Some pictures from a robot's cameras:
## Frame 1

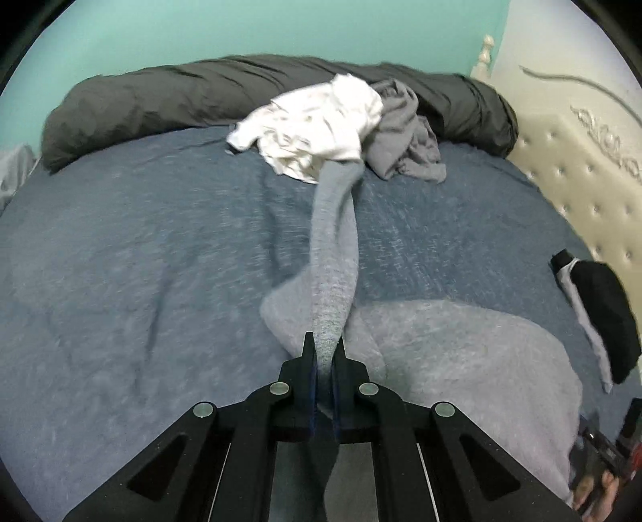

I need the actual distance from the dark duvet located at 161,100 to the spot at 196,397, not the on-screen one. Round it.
Approx. 65 cm.

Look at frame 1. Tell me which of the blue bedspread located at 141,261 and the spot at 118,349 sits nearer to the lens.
The spot at 118,349.

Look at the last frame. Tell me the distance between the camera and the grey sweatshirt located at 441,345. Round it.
Approx. 17 cm.

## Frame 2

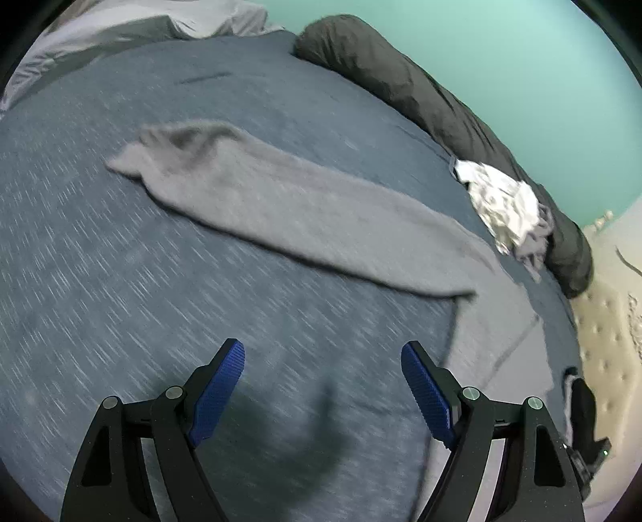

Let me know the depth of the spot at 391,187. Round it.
Approx. 38 cm.

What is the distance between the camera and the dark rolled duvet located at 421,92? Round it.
Approx. 60 cm.

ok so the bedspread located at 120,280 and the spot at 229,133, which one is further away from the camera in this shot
The spot at 229,133.

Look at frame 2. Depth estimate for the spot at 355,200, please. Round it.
Approx. 29 cm.

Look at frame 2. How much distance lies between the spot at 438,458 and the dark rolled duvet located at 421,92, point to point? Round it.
Approx. 91 cm.

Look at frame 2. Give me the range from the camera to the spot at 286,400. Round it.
Approx. 16 cm.

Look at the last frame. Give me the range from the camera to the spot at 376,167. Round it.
Approx. 39 cm.

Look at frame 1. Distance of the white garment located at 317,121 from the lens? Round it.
Approx. 41 cm.

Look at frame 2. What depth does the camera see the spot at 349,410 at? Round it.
Approx. 18 cm.

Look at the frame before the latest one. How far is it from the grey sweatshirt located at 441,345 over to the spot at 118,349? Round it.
Approx. 31 cm.

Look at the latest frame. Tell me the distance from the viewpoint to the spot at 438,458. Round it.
Approx. 18 cm.

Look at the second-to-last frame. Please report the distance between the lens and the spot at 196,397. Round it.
Approx. 19 cm.

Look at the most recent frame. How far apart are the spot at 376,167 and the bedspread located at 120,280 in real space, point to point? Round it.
Approx. 40 cm.

